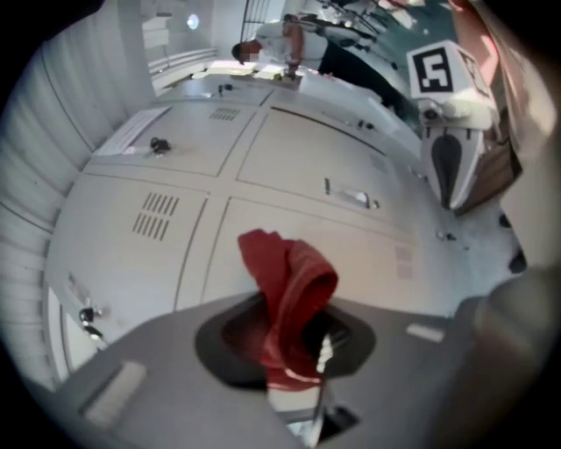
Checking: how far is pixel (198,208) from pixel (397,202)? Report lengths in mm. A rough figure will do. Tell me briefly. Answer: Pixel (397,202) lies at a distance from pixel (198,208) of about 433 millimetres.
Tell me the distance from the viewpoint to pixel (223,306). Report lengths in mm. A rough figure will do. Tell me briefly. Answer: The distance between the lens and pixel (223,306) is 70 millimetres.
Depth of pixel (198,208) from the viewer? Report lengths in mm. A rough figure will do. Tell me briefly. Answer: The distance between the lens and pixel (198,208) is 163 millimetres.
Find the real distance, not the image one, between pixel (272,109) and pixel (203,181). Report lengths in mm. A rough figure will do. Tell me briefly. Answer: As the crow flies, pixel (272,109) to pixel (203,181) is 309 millimetres.
